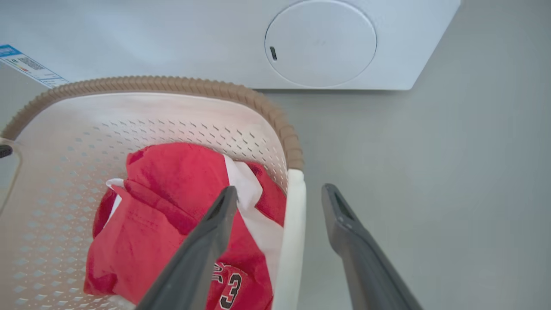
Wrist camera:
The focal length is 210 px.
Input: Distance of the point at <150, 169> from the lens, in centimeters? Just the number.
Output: 21.1
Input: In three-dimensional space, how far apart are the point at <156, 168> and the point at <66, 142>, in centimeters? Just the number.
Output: 10.1
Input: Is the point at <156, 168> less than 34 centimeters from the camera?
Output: yes
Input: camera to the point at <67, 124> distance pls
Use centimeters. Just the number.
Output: 20.4
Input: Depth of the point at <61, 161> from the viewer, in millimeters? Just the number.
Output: 214
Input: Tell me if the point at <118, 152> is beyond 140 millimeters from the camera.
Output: yes
